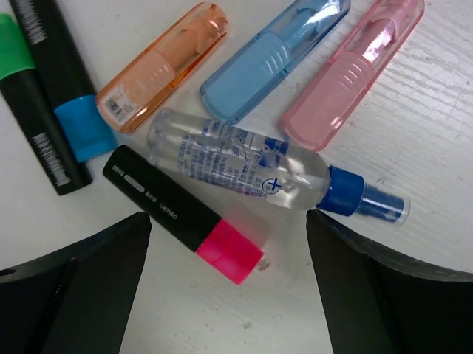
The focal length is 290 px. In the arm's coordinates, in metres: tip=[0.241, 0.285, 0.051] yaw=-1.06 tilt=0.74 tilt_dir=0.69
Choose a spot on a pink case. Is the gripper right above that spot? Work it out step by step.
Pink case: at (341, 85)
Going straight down, the gripper lands at: (236, 205)
Gap right in the image ≈ 0.054 m
Gap up in the image ≈ 0.064 m
Image right, in the arm's axes = (cos(yaw), sin(yaw)) = (cos(-1.06), sin(-1.06)) = (0.489, -0.872)
Image up, in the arm's axes = (-sin(yaw), cos(yaw)) = (0.872, 0.489)
Move = gap right * image right + gap up * image up = 0.054 * (0.489, -0.872) + 0.064 * (0.872, 0.489) = (0.082, -0.016) m
Goal = tip + move = (0.241, 0.285) + (0.082, -0.016) = (0.323, 0.269) m
Distance to move = sqrt(0.082^2 + (-0.016)^2) = 0.084 m
Lined up (within 0.02 m)? 0.084 >= 0.02, so no
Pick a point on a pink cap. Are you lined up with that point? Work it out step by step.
Pink cap: at (225, 248)
Going straight down, the gripper lands at: (236, 205)
Gap right in the image ≈ -0.005 m
Gap up in the image ≈ -0.023 m
Image right, in the arm's axes = (cos(yaw), sin(yaw)) = (cos(-1.06), sin(-1.06)) = (0.489, -0.872)
Image up, in the arm's axes = (-sin(yaw), cos(yaw)) = (0.872, 0.489)
Move = gap right * image right + gap up * image up = -0.005 * (0.489, -0.872) + (-0.023) * (0.872, 0.489) = (-0.023, -0.007) m
Goal = tip + move = (0.241, 0.285) + (-0.023, -0.007) = (0.218, 0.278) m
Distance to move = sqrt((-0.023)^2 + (-0.007)^2) = 0.024 m
Lined up (within 0.02 m)? 0.024 >= 0.02, so no
